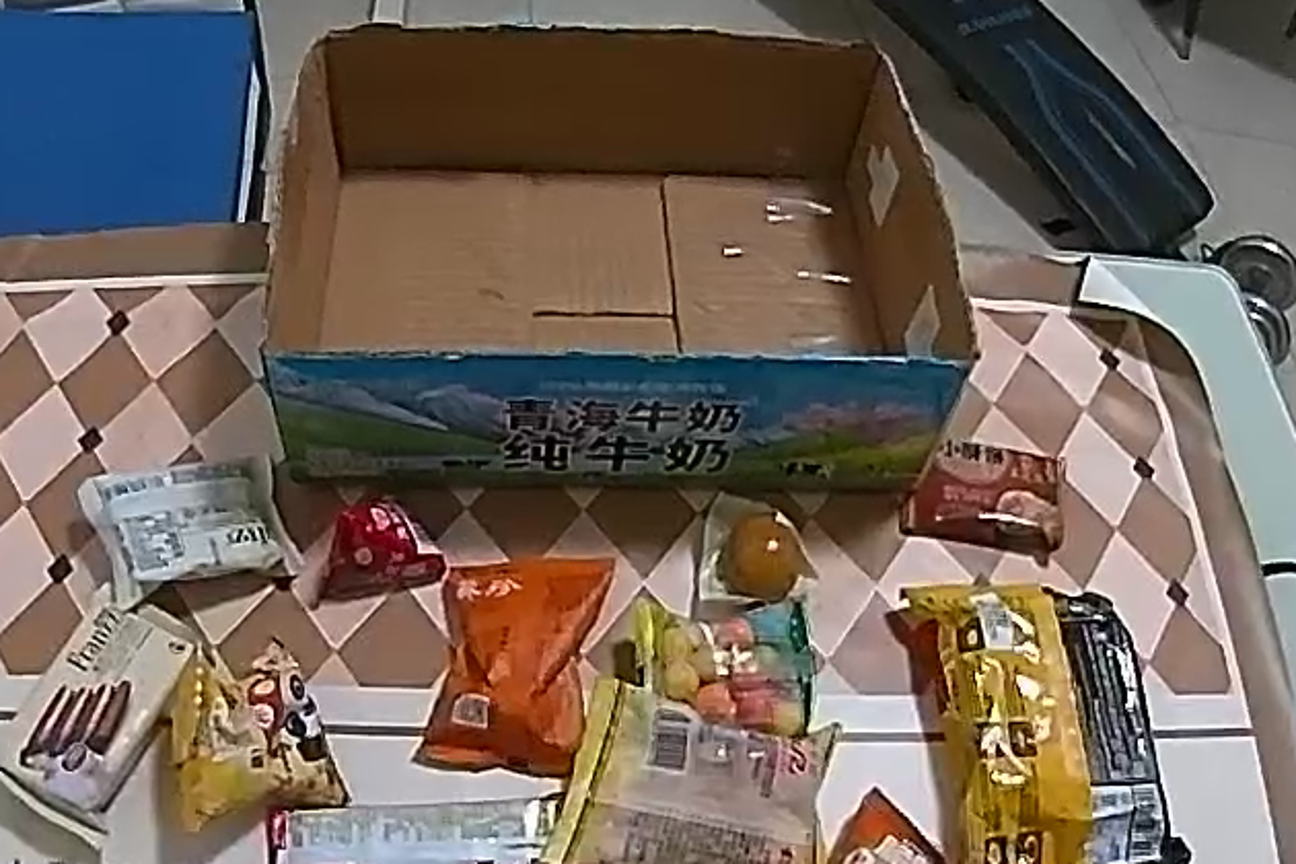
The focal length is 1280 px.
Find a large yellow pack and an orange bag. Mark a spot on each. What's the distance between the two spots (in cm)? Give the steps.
Large yellow pack: pixel (1017, 741), depth ≈ 50.7 cm
Orange bag: pixel (517, 663), depth ≈ 53.3 cm
Difference in the image plane ≈ 21.4 cm
Depth difference = 53.3 - 50.7 = 2.6 cm
Distance = √(difference in the image plane² + depth difference²) = √(21.4² + 2.6²) = 21.6 cm
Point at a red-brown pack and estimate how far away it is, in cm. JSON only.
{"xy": [986, 498], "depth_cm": 59.4}
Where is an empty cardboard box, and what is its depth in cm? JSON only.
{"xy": [626, 227], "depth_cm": 69.5}
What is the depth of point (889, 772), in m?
0.532
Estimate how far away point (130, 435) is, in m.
0.638
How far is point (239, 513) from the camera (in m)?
0.590
